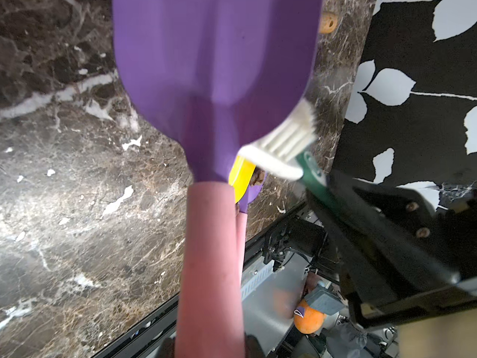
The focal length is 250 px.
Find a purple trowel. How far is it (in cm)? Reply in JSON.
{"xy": [216, 52], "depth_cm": 9.0}
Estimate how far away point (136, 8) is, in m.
0.081
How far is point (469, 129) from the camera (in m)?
0.544
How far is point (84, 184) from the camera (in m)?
0.176
